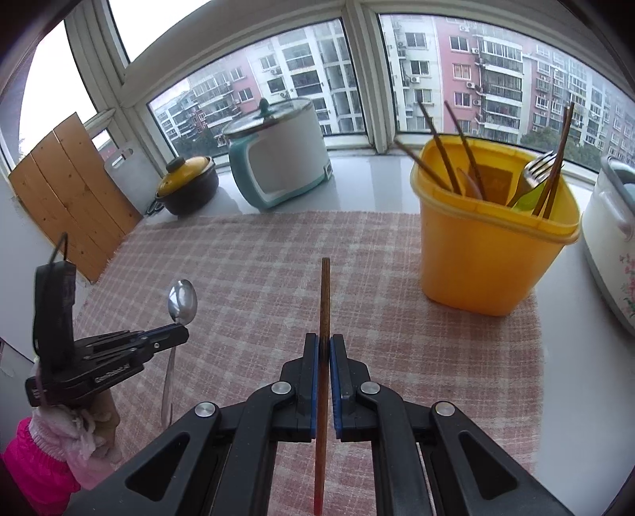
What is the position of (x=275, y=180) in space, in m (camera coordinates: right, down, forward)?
(-0.074, -0.157, 0.377)

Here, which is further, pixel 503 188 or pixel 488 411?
pixel 503 188

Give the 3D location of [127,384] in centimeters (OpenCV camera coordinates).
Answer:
(-30.0, 16.9, 26.3)

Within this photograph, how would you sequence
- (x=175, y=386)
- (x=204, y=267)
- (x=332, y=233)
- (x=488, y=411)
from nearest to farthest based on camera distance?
1. (x=488, y=411)
2. (x=175, y=386)
3. (x=332, y=233)
4. (x=204, y=267)

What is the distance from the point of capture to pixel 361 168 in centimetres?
43.6

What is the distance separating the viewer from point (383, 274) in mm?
279

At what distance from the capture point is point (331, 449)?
0.589ft

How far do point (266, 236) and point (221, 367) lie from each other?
20.6 cm

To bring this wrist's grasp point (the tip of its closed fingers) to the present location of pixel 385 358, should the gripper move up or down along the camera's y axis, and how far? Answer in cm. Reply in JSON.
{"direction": "down", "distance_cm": 4.3}

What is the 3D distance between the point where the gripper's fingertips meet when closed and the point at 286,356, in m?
0.133

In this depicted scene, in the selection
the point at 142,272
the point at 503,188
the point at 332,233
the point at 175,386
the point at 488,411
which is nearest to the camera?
the point at 488,411

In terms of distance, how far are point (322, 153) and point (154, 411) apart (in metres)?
0.485

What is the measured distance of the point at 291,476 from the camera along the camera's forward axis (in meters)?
0.168

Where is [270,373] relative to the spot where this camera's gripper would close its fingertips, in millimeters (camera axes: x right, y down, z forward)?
(-53, 66, 110)

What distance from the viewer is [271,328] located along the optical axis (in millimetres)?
272

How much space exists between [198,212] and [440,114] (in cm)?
57.9

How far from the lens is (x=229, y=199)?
19.17 inches

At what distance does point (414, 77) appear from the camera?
1.118 ft

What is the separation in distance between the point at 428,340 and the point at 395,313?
46mm

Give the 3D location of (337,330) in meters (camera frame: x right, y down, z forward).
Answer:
(0.018, 0.057, 0.252)

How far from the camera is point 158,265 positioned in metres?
0.412

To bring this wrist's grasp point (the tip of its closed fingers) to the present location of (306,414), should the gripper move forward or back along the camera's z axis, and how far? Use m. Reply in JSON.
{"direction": "back", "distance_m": 0.058}

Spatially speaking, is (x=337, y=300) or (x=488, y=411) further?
(x=337, y=300)

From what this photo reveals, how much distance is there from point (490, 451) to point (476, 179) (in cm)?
22.2

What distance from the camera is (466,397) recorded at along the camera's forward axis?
0.574ft

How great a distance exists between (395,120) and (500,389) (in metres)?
0.522
